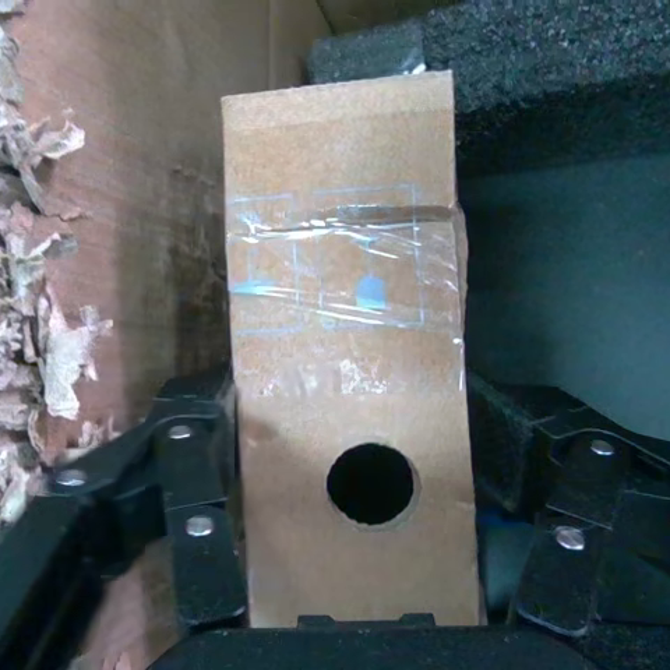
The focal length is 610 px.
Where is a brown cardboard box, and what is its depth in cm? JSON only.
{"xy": [341, 210], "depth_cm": 13.7}
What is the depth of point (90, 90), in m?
0.145
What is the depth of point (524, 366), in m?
0.322
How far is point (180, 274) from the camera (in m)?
0.179
